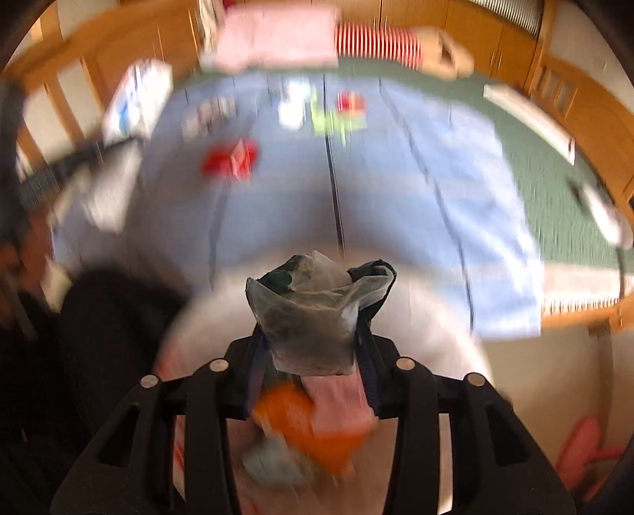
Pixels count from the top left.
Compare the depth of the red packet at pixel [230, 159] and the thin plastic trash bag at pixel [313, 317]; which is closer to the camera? The thin plastic trash bag.
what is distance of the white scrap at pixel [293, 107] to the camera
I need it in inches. 19.3 in.
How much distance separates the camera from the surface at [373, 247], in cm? 30.1 cm.
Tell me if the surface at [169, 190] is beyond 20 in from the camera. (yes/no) No.
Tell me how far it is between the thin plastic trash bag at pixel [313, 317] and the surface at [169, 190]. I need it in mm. 398 mm.
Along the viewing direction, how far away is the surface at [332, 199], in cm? 34.1 cm.
